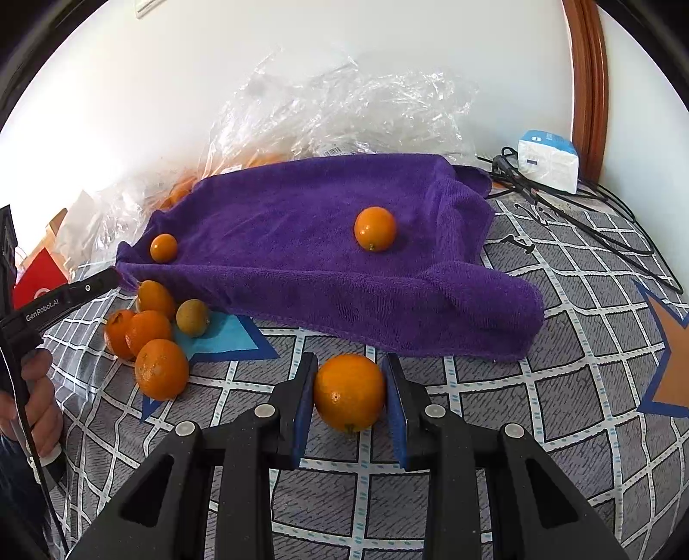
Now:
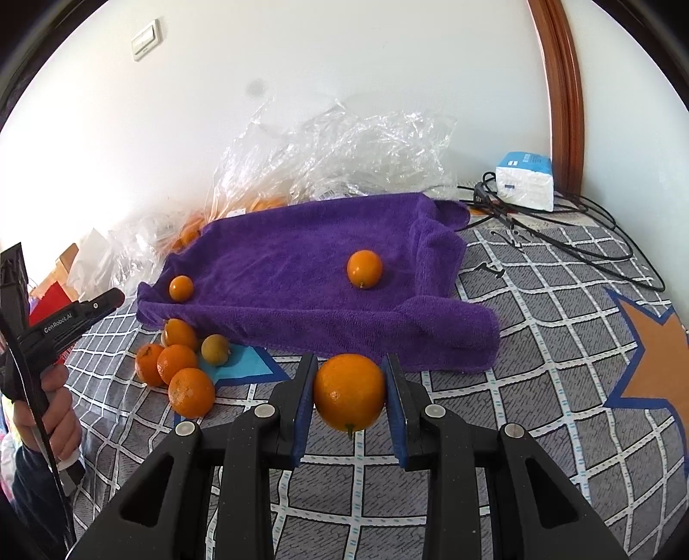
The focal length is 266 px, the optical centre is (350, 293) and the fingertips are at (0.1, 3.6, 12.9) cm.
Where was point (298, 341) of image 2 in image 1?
[292, 310]
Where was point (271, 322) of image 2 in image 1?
[259, 284]
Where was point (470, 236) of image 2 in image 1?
[493, 206]
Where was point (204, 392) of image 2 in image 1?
[175, 369]
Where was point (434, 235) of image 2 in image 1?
[459, 197]
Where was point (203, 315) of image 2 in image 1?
[180, 275]
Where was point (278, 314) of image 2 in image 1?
[267, 275]
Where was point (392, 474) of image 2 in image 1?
[405, 487]
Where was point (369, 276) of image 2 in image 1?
[381, 236]
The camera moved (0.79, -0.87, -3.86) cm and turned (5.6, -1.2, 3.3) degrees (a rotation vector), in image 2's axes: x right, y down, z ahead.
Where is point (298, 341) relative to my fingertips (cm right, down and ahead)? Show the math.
Match in image 1: (292, 310)
Lens distortion: small
With the camera's turn undone = (292, 310) rotated by (-5.6, 1.2, -3.3) degrees = (299, 339)
Shift in y = 339 − 341 = -2 px, too small to triangulate
Depth ≈ 19.5 cm
Right of the camera = (x − centre x) × depth / focal length = (298 − 350) × 19.5 / 266 = -3.8 cm
Down from the camera = (y − centre y) × depth / focal length = (341 − 293) × 19.5 / 266 = 3.5 cm
Offset = (right, down, depth) − fingertips = (-3.8, 3.5, 19.5) − (0.1, 3.6, 12.9) = (-3.9, -0.1, 6.6) cm
Between the fingers? no
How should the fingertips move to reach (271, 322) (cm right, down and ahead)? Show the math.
Match in image 1: (259, 284)
Lens distortion: small
With the camera's turn undone = (259, 284) rotated by (-5.6, 1.2, -3.3) degrees = (265, 315)
Shift in y = 315 − 322 = -7 px, too small to triangulate
Depth ≈ 19.1 cm
Right of the camera ≈ -5.9 cm
Down from the camera ≈ 2.1 cm
Offset = (right, down, depth) − fingertips = (-5.9, 2.1, 19.1) − (0.1, 3.6, 12.9) = (-6.0, -1.5, 6.2) cm
Between the fingers? no
